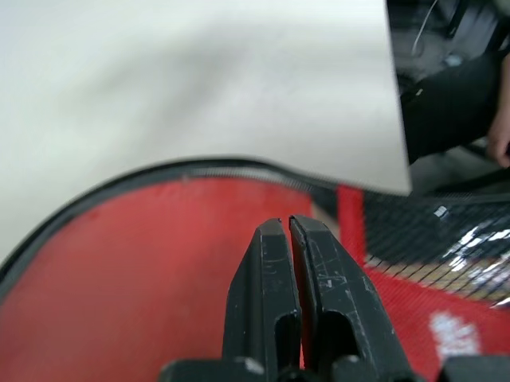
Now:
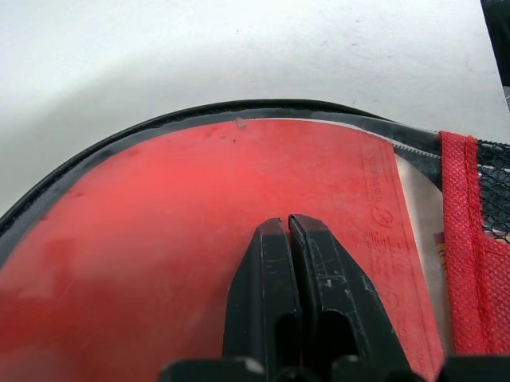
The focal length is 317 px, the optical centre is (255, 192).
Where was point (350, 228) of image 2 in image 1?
hidden
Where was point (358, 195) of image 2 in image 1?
hidden
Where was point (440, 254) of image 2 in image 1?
hidden
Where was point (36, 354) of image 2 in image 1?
out of view
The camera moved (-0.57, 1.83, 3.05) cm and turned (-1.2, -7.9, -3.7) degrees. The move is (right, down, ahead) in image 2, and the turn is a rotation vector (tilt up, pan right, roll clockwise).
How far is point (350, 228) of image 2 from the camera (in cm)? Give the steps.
Match in image 1: hidden, so can't triangulate
Depth: about 10.8 cm
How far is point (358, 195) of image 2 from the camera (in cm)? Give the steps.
Match in image 1: hidden, so can't triangulate
Depth: about 11.5 cm
